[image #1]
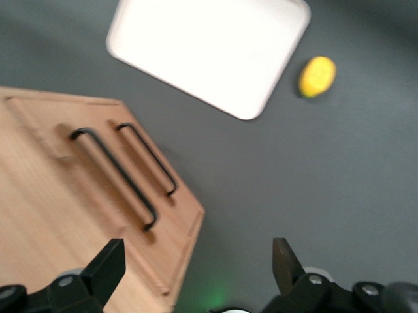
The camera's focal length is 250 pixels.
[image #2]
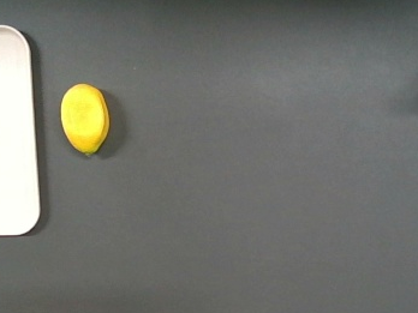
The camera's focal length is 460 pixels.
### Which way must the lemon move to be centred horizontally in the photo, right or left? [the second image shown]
Right.

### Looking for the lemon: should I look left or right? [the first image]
Right.

